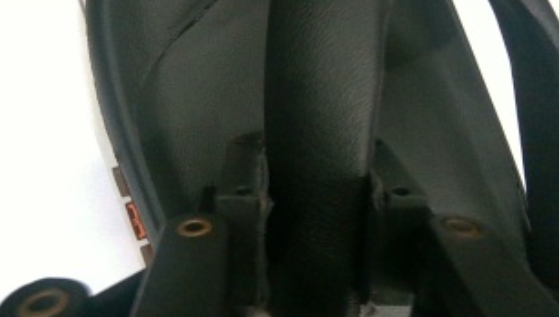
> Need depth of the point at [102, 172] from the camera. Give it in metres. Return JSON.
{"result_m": 0.289}
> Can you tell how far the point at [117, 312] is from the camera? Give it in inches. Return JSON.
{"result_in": 2.6}
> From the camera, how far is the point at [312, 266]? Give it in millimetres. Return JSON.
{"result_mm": 88}
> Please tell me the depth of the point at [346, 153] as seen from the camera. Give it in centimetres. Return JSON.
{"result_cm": 8.5}
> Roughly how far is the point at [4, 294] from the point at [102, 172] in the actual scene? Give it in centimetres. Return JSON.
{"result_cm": 10.9}
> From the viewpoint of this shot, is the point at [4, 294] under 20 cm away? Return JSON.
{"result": false}
